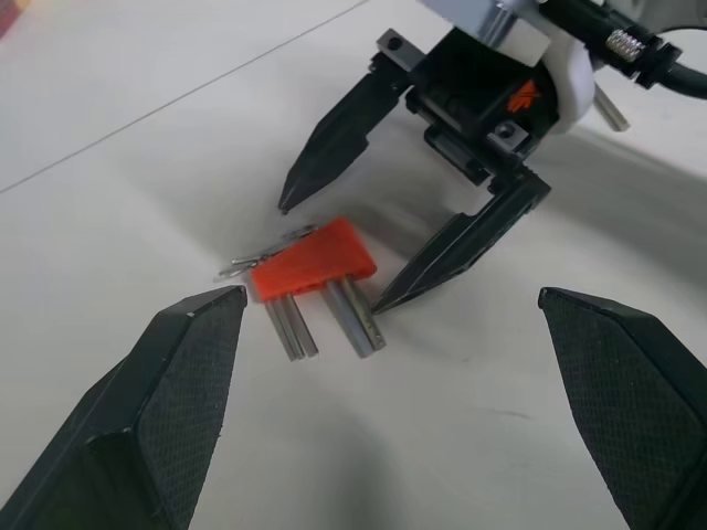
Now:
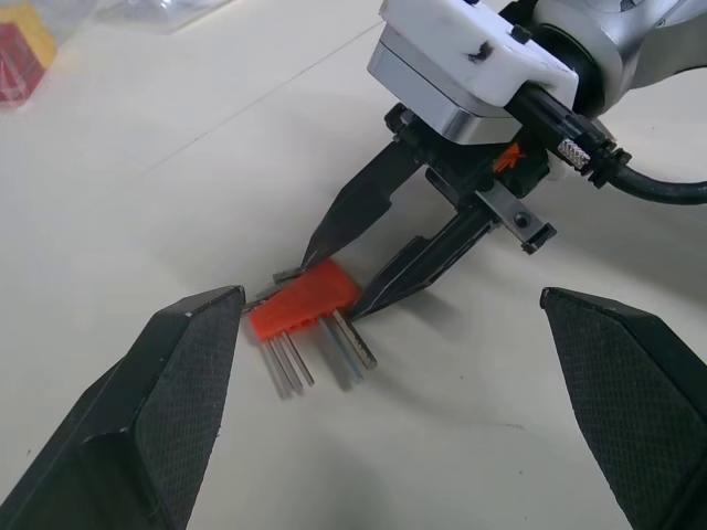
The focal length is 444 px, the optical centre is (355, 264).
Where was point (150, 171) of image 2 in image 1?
[135, 118]
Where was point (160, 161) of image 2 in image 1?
[147, 108]
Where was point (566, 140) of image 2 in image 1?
moved
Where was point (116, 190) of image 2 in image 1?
[97, 134]
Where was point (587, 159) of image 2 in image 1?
moved
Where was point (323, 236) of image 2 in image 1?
moved
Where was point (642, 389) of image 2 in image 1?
on the gripper
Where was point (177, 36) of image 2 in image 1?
out of view
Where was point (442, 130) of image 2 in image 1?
moved
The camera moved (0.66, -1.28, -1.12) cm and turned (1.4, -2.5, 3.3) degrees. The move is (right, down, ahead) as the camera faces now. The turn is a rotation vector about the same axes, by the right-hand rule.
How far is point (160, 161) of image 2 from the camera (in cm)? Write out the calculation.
Match in image 1: (147, 108)
Lens distortion: small
Corrected for the turn = (147, 108) rotated by (-1.4, 2.5, -3.3) degrees = (164, 134)
Shift in y = 134 - 161 = -27 px
Pixels from centre = 134 - 264 = -130 px
Depth = (focal length * move down - pixels from centre * move ahead) / shift = (444 * (-1.28) - (-130) * (-1.12)) / (-27) = (-568.32 - 145.6) / (-27) = -713.92 / (-27) = 26.4 cm
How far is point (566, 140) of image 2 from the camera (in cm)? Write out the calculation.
Match in image 1: it moved, so can't triangulate
Estimated depth: about 11.4 cm
